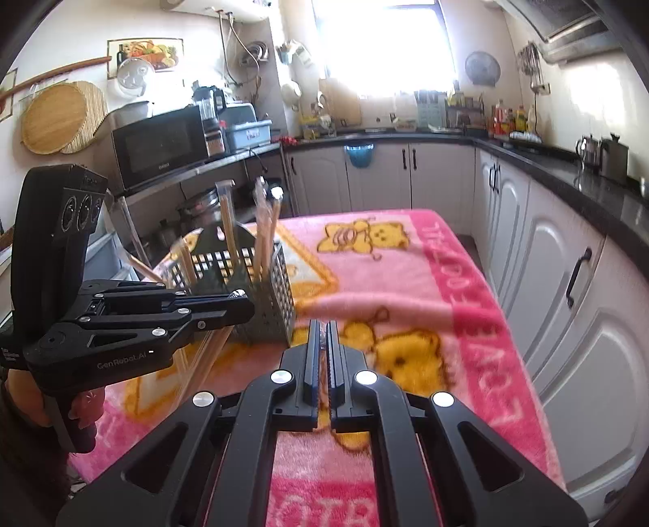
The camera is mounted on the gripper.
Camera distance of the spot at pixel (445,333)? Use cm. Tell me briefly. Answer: Roughly 28.8 centimeters.
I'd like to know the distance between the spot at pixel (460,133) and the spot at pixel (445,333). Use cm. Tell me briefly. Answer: It's about 150.3 centimeters.
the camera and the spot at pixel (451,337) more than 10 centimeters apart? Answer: yes
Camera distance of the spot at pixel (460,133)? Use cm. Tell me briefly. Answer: The camera is 122.8 centimeters from the spot at pixel (460,133).
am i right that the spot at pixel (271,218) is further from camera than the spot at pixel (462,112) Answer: no
